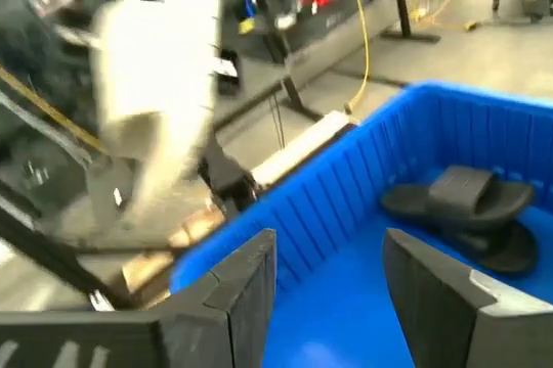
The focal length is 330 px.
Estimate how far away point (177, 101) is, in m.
0.21
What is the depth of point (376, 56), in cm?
346.0
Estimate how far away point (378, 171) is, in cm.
64.3
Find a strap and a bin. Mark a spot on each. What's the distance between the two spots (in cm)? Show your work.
Strap: at (456, 190), depth ~ 52.1 cm
Bin: at (547, 144), depth ~ 49.8 cm
Offset in the image plane ~ 14.6 cm
Depth offset = 52.1 - 49.8 = 2.3 cm
Total distance = sqrt(offset in the image plane**2 + depth offset**2) = sqrt(14.6**2 + 2.3**2) = 14.8 cm
